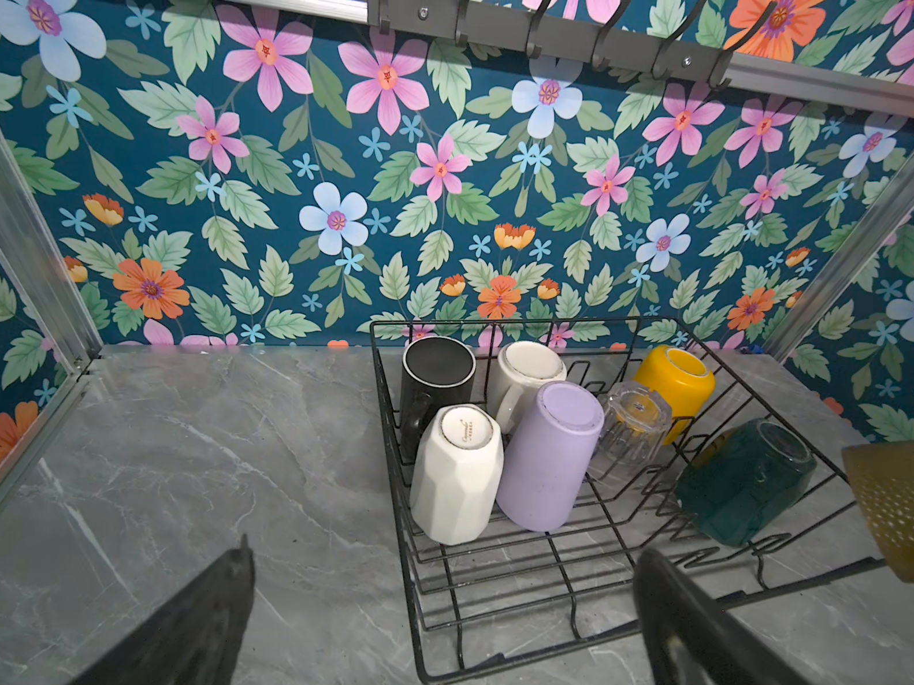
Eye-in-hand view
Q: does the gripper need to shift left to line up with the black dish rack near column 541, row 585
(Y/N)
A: N
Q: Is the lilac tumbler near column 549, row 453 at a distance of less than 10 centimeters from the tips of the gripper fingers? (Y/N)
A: N
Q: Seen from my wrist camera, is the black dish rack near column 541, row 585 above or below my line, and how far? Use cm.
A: 27.4 centimeters down
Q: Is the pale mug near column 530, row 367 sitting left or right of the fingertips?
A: right
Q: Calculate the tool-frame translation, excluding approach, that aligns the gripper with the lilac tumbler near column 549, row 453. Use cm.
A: 9.5 centimeters to the right / 13.9 centimeters down
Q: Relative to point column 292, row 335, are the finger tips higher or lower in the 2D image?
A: lower
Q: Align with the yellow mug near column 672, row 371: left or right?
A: right
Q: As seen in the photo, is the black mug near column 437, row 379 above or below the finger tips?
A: above
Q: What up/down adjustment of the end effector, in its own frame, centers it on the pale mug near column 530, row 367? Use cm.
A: 13.0 centimeters down
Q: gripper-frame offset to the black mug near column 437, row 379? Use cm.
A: 0.3 centimeters to the left / 11.4 centimeters down / 28.0 centimeters forward
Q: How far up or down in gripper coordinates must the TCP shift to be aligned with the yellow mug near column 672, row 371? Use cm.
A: 13.5 centimeters down
